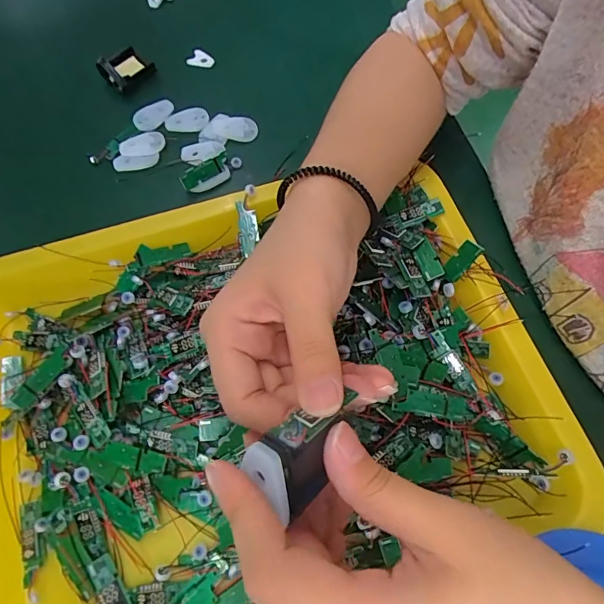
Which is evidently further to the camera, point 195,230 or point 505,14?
point 195,230

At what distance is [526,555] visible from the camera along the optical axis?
0.142 meters

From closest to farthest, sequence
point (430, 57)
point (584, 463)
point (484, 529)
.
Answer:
point (484, 529)
point (584, 463)
point (430, 57)

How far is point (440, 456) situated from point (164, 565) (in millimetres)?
159

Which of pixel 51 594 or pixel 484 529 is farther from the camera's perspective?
pixel 51 594

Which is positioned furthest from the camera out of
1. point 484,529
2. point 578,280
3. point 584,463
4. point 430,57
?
point 430,57

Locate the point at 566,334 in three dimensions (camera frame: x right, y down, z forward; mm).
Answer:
(162, 20, 275)

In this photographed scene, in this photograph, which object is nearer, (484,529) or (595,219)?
(484,529)

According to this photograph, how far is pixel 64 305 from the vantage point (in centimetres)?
30.1

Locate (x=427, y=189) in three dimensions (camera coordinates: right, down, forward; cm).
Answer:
(8.4, -7.6, 30.0)

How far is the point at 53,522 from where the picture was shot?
0.245 meters

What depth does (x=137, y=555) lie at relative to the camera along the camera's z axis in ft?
0.797

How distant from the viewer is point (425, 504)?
0.485 ft

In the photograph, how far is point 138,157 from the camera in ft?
1.160

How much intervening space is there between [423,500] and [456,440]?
112 mm

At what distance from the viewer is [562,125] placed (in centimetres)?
25.0

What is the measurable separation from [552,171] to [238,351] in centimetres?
21.2

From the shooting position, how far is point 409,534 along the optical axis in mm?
143

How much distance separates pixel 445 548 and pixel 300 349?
3.10 inches

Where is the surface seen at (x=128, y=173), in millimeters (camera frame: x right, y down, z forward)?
(-138, -102, 355)

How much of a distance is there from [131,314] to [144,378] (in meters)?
0.050

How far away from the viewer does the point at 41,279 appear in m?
0.292

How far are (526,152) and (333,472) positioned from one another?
0.785 feet
